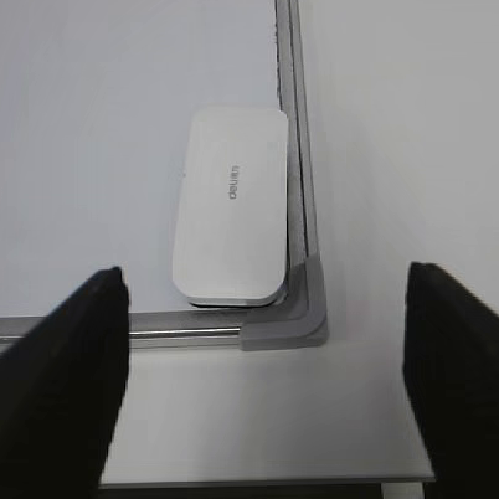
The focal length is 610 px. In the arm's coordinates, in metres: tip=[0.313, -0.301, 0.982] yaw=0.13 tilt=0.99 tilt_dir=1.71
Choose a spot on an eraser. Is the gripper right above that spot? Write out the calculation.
Eraser: at (233, 207)
Spot straight below the gripper: (262, 462)
Gap right in the image ≈ -0.015 m
Gap up in the image ≈ 0.131 m
Image right, in the arm's axes = (cos(yaw), sin(yaw)) = (cos(0.13), sin(0.13)) = (0.992, 0.130)
Image up, in the arm's axes = (-sin(yaw), cos(yaw)) = (-0.130, 0.992)
Move = gap right * image right + gap up * image up = -0.015 * (0.992, 0.130) + 0.131 * (-0.130, 0.992) = (-0.032, 0.128) m
Target = tip + move = (0.313, -0.301) + (-0.032, 0.128) = (0.281, -0.173) m
Distance to move = sqrt((-0.032)^2 + 0.128^2) = 0.132 m
Lined up (within 0.02 m)? 0.132 >= 0.02, so no
